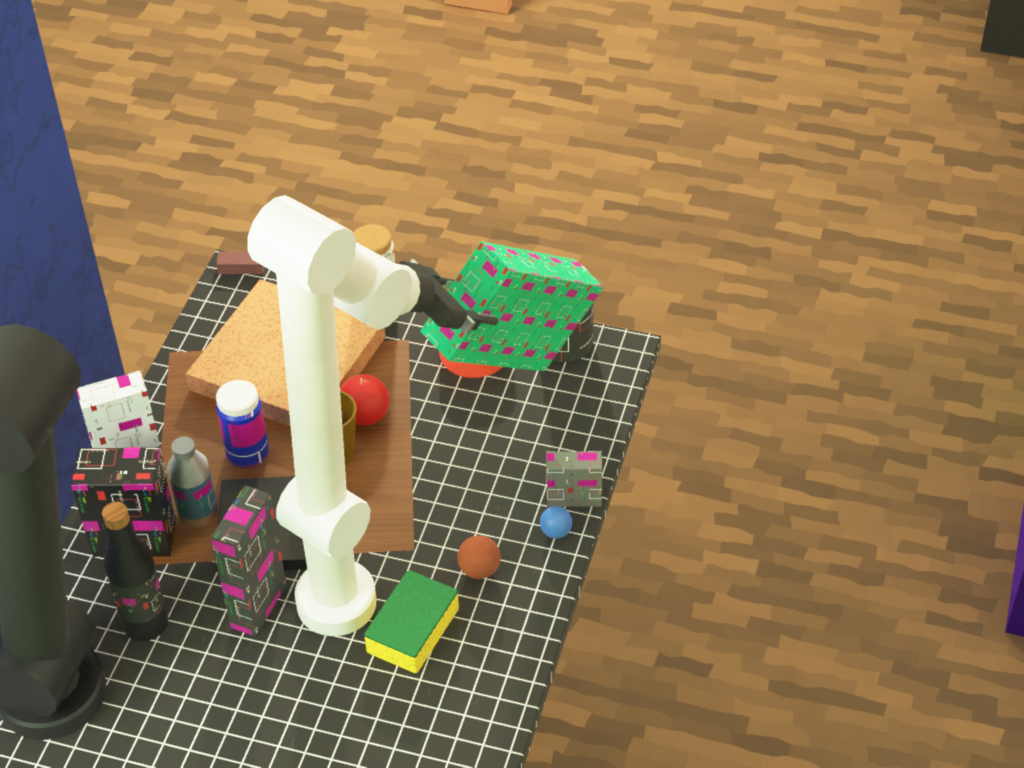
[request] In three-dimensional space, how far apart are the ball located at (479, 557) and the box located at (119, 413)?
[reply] About 51 cm.
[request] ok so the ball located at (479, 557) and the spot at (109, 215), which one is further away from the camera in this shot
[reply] The spot at (109, 215).
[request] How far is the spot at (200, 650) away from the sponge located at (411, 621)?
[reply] About 28 cm.
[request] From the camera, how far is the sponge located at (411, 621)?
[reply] About 243 cm.
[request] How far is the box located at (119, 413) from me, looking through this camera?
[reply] About 254 cm.
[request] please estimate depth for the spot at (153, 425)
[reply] About 258 cm.
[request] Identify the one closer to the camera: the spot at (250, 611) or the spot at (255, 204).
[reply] The spot at (250, 611).
